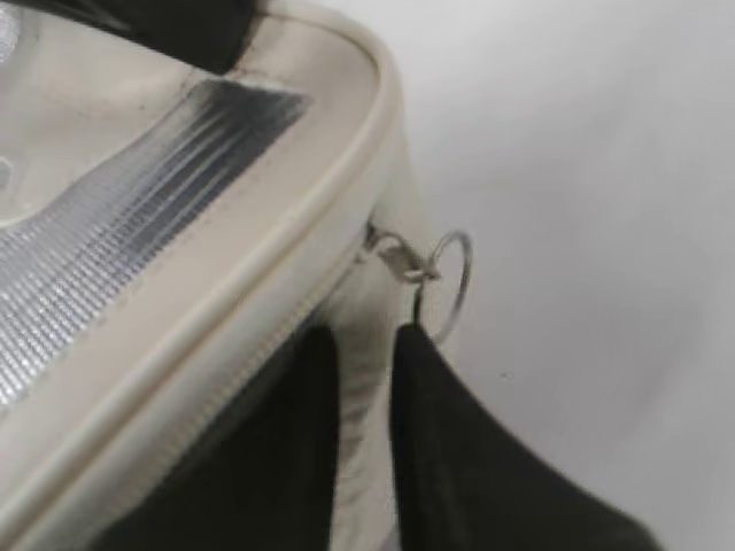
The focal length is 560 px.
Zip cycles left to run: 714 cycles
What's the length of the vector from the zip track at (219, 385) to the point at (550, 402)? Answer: 0.098 m.
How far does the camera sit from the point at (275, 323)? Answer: 0.094 m.
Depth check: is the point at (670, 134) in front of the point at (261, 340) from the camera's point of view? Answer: No.
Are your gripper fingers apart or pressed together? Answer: apart
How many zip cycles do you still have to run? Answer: 714 cycles
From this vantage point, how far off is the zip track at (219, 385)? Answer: 0.087 m.
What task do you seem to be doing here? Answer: working a case's zipper
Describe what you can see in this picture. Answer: Two dark gripper fingers are near a metal zip pull with a ring on the edge of a cream-coloured case with grey mesh, against a pale surface.
